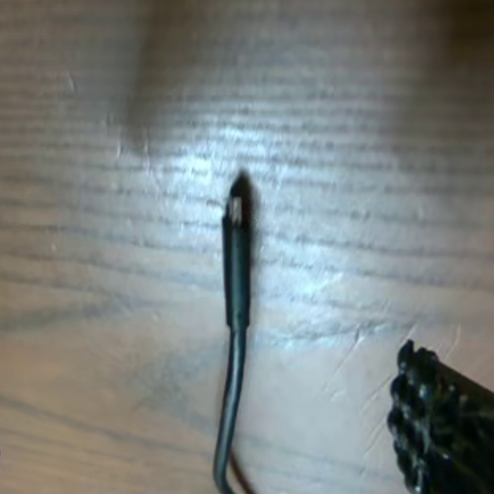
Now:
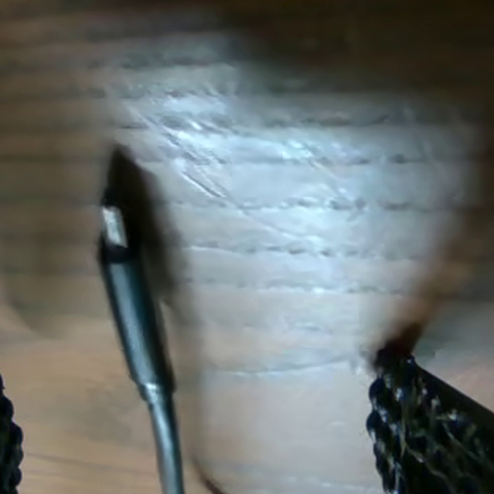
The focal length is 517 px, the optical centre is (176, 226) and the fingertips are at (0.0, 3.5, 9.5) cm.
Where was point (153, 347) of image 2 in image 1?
[245, 288]
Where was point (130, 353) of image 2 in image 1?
[230, 292]
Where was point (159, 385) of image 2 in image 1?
[242, 319]
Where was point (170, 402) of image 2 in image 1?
[244, 337]
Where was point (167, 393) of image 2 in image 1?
[244, 327]
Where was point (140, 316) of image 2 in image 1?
[241, 264]
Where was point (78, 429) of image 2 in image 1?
[146, 398]
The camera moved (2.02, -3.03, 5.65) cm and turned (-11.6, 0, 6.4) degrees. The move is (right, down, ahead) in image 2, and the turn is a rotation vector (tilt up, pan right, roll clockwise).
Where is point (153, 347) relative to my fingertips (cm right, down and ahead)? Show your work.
Match in image 1: (245, 288)
Lens distortion: small
Without the rotation = (245, 288) rotated by (11.6, 0, -6.4) degrees = (245, 175)
Disparity in y = 175 - 347 = -172 px
Pixels from centre = 175 - 226 = -51 px
Depth = (focal length × move down - pixels from centre × move ahead) / disparity = (517 × (-3.03) - (-51) × 5.65) / (-172) = (-1566.51 - (-288.15)) / (-172) = -1278.36 / (-172) = 7.4 cm
Right of the camera = (x - centre x) × depth / focal length = (153 - 176) × 7.4 / 517 = -0.3 cm
Down from the camera = (y - centre y) × depth / focal length = (347 - 226) × 7.4 / 517 = 1.7 cm
Offset = (right, down, depth) - fingertips = (-0.3, 1.7, 7.4) - (0.0, 3.5, 9.5) = (-0.3, -1.8, -2.1) cm
Between the fingers? no
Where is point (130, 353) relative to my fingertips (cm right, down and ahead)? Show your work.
Match in image 1: (230, 292)
Lens distortion: small
Without the rotation = (230, 292) rotated by (11.6, 0, -6.4) degrees = (231, 181)
Disparity in y = 181 - 353 = -172 px
Pixels from centre = 181 - 226 = -45 px
Depth = (focal length × move down - pixels from centre × move ahead) / disparity = (517 × (-3.03) - (-45) × 5.65) / (-172) = (-1566.51 - (-254.25)) / (-172) = -1312.26 / (-172) = 7.6 cm
Right of the camera = (x - centre x) × depth / focal length = (130 - 176) × 7.6 / 517 = -0.7 cm
Down from the camera = (y - centre y) × depth / focal length = (353 - 226) × 7.6 / 517 = 1.9 cm
Offset = (right, down, depth) - fingertips = (-0.7, 1.9, 7.6) - (0.0, 3.5, 9.5) = (-0.7, -1.6, -1.9) cm
Between the fingers? no
